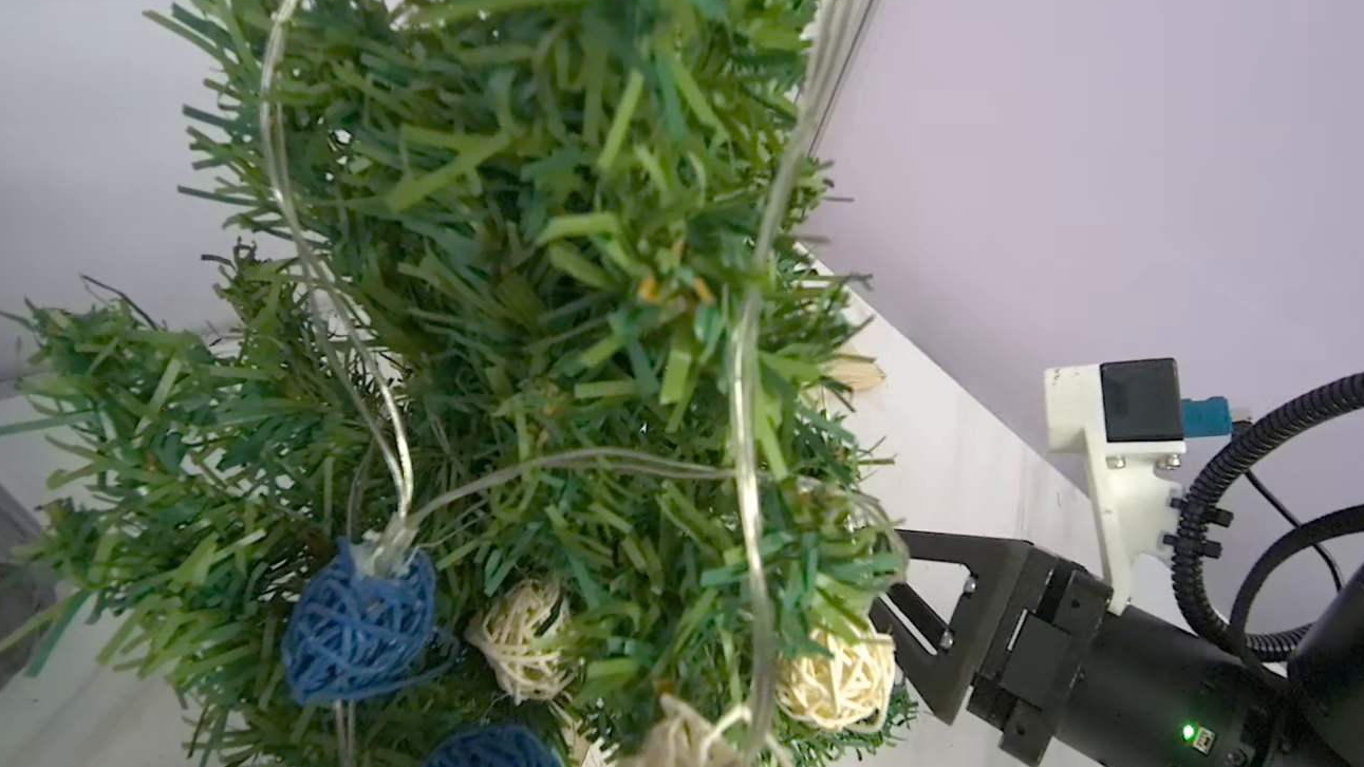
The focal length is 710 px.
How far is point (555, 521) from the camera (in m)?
0.12
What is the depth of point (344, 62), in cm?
11.6
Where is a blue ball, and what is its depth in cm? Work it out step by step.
Position in the image: (361, 628)
Endpoints: (289, 623), (433, 618)
Apparent size = √((433 - 289)² + (623 - 618)²) = 144 px
Physical size ≈ 2.5 cm
Distance = focal length × physical size / apparent size = 710 × 2.5 / 144 = 12.3 cm
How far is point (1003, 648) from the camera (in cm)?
25.7
